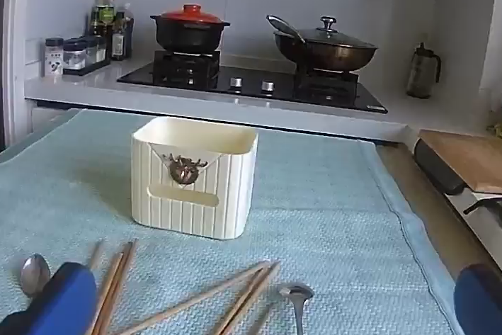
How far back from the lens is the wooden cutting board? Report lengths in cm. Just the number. 79
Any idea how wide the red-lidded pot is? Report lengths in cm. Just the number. 21
